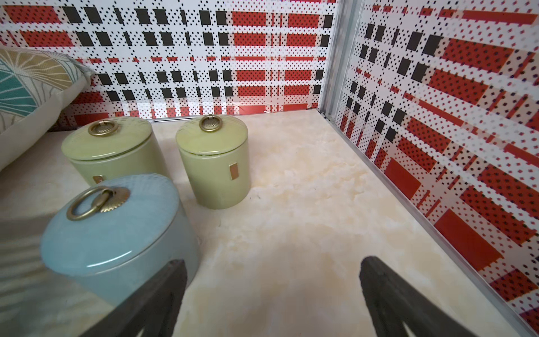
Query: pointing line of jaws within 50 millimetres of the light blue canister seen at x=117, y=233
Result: No
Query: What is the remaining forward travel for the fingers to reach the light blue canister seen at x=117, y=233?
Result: 28 millimetres
